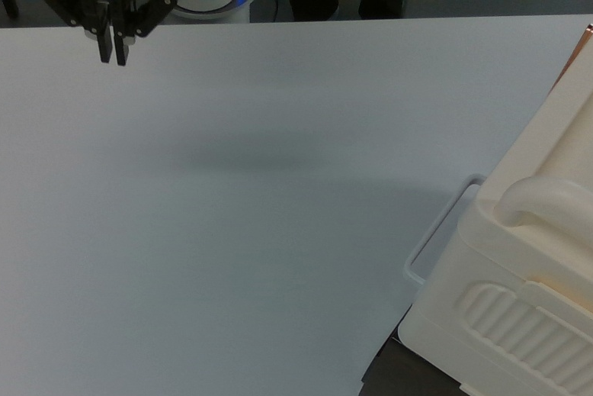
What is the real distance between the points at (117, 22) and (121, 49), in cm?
3.5
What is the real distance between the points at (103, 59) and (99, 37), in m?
0.027
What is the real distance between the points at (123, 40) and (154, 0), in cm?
6.5
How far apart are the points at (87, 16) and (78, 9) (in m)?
0.022
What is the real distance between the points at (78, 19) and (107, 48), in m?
0.047
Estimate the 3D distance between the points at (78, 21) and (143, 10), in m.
0.060
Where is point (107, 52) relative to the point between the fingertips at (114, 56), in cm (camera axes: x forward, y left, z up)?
-0.8, 0.5, 0.2
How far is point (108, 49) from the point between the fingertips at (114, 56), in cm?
1.1
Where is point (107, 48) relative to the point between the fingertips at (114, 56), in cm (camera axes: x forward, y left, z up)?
-1.0, 0.4, 0.5
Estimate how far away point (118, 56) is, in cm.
64.9
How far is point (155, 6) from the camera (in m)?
0.588
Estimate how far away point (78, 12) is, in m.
0.614
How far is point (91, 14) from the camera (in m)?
0.598
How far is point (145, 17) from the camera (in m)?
0.601
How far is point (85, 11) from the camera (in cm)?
59.5
